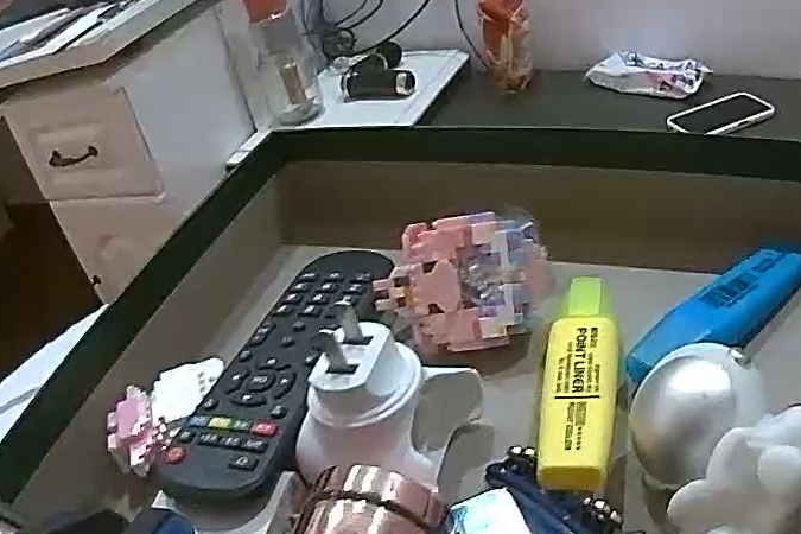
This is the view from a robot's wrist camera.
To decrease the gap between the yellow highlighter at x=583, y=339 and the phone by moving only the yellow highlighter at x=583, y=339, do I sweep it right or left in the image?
right

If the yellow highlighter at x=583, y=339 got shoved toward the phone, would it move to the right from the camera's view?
yes

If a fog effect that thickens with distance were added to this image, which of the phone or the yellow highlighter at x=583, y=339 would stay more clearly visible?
the yellow highlighter

